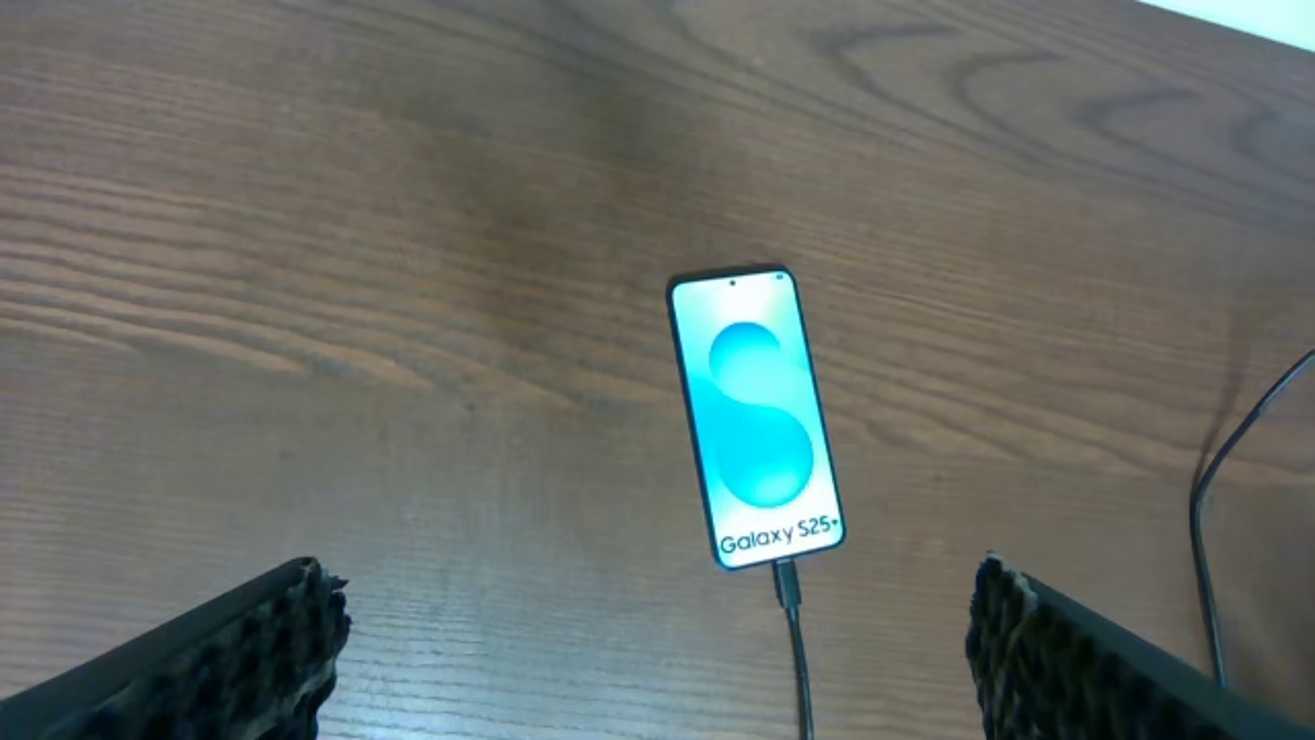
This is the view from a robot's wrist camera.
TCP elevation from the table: 255 mm
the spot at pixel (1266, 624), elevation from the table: 0 mm
